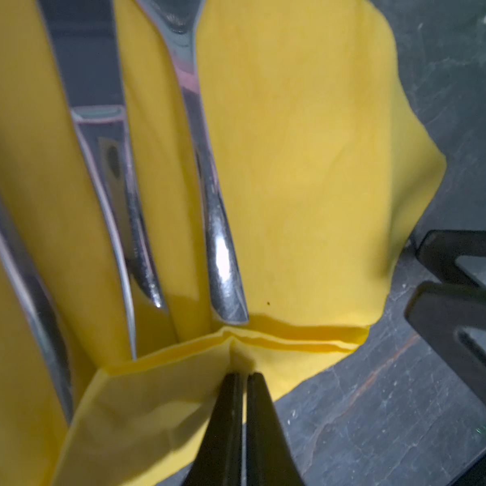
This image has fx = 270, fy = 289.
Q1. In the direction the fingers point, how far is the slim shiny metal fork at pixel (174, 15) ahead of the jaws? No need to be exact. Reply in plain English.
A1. About 2 cm.

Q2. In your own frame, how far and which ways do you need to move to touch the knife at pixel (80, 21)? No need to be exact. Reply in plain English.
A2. Estimate: 3 cm to the left, 10 cm up and 1 cm forward.

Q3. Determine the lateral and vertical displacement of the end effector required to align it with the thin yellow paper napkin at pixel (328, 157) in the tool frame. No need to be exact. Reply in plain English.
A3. Needs 3 cm to the right and 7 cm up to point at the thin yellow paper napkin at pixel (328, 157).

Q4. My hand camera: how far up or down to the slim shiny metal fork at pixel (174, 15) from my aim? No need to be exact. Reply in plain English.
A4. 10 cm up relative to the gripper axis.

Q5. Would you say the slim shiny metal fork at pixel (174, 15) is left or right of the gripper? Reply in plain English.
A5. Left for the slim shiny metal fork at pixel (174, 15).

